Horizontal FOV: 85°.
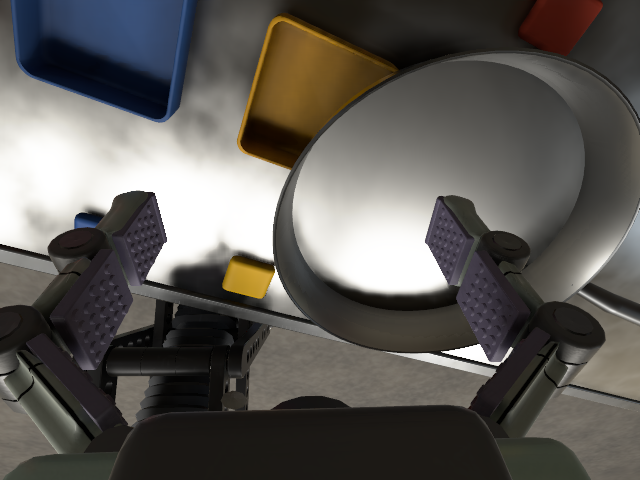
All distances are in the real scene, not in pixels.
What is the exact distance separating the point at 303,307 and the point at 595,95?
0.26 meters

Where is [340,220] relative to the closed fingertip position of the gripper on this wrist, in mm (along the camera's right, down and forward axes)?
(26, -8, 172)

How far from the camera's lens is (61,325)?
3.25 inches

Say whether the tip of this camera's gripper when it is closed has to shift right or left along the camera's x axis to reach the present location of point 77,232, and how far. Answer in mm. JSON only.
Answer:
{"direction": "left", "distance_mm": 64}

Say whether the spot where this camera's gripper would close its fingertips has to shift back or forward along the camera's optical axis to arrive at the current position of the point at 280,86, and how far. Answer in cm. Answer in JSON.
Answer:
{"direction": "forward", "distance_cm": 13.3}

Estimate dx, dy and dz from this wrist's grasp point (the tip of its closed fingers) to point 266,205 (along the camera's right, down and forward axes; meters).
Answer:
(-0.044, -0.024, 0.201)

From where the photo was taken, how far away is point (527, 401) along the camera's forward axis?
75 mm

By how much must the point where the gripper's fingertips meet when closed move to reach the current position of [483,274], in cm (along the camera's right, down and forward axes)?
(5.7, 2.0, -3.5)

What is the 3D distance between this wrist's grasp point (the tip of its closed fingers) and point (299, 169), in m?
0.13

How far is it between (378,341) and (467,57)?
0.26 meters

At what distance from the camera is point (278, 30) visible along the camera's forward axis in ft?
0.82

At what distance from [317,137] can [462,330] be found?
0.26 meters

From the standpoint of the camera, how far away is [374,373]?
2.12 metres

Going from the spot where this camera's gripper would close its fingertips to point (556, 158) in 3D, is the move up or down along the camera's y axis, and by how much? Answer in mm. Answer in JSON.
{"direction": "up", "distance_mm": 57}

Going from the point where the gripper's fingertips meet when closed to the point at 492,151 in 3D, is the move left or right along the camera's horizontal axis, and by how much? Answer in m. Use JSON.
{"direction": "right", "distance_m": 0.145}

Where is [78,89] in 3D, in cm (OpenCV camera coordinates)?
(-17.1, -10.6, 24.6)

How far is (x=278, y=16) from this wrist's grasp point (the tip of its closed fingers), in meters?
0.16

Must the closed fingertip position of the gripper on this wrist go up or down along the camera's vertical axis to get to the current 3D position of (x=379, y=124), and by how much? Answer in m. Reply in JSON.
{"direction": "up", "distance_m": 0.077}

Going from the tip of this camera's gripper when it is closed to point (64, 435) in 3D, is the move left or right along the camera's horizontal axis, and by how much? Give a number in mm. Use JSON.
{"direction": "left", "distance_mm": 40}

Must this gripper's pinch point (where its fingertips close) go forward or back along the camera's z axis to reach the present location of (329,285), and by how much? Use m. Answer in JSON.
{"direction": "forward", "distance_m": 0.221}
